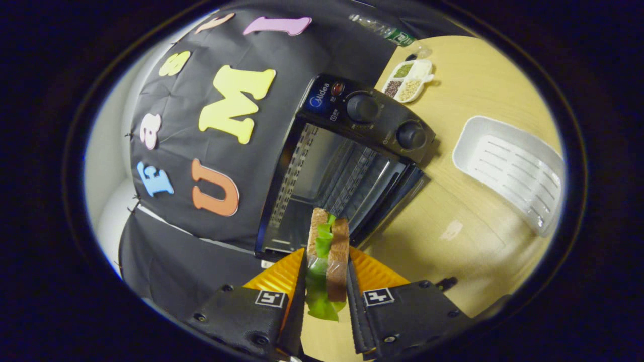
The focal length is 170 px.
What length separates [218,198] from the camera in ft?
2.30

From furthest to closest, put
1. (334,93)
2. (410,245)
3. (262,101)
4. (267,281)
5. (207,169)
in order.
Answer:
(207,169) → (262,101) → (410,245) → (334,93) → (267,281)

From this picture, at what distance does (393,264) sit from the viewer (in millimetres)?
202

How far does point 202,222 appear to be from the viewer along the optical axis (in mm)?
785

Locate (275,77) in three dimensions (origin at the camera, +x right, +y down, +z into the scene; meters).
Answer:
(-0.170, -0.436, 0.444)

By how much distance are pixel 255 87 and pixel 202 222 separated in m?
0.92

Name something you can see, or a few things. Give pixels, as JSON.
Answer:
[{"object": "empty white tray", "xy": [513, 163]}]

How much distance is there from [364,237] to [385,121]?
205 mm

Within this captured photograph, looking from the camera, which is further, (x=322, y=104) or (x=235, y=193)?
(x=235, y=193)

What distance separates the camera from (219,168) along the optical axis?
0.61m

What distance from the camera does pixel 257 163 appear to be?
62.4cm

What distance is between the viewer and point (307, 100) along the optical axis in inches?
5.28

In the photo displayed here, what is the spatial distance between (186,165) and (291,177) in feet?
2.43

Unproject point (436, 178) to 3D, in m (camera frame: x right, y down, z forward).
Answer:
(0.157, -0.008, 0.183)

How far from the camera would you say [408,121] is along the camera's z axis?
15.8 centimetres

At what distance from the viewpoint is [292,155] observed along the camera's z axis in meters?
0.17

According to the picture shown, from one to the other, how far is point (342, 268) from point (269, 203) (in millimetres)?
139

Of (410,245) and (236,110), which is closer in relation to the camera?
(410,245)
